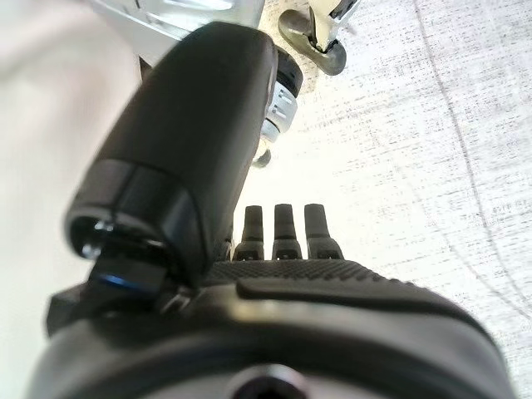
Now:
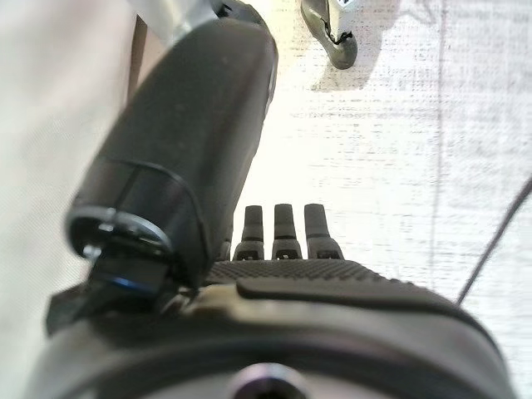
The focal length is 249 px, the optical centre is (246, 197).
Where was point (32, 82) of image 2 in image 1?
[64, 176]
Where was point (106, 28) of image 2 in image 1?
[119, 104]
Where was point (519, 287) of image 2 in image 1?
out of view
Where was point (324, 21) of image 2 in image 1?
[307, 35]
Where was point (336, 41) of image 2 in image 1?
[323, 50]
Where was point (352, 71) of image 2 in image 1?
[346, 72]
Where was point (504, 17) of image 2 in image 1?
out of view
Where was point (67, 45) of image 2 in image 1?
[89, 130]
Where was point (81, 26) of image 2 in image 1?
[97, 108]
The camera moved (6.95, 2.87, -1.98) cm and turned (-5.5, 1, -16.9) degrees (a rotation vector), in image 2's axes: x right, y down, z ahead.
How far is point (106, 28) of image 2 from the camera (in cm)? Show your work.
Same point in image 1: (119, 104)
Lens distortion: small
Without the rotation = (119, 104) rotated by (5.5, -1, 16.9) degrees = (145, 39)
Parallax in x = 145 - 106 = 39 px
Pixels from centre = 145 - 246 = -101 px
Depth = (focal length * move right - pixels from centre * move ahead) / parallax = (249 * 6.95 - (-101) * (-1.98)) / 39 = (1730.55 - 199.98) / 39 = 1530.57 / 39 = 39.2 cm
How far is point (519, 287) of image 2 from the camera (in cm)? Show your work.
Same point in image 1: out of view, so can't triangulate
Depth by eye ~ 62.6 cm
